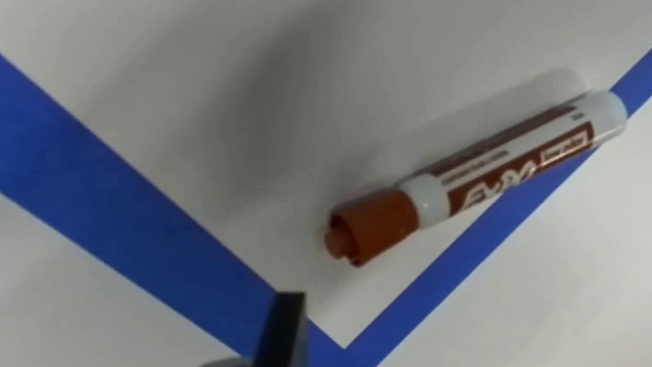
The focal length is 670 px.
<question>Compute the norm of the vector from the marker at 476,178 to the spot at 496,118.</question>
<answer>~24 millimetres</answer>
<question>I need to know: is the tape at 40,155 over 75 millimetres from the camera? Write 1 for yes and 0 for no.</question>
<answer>1</answer>
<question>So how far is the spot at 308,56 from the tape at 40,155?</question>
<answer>That's roughly 69 millimetres.</answer>
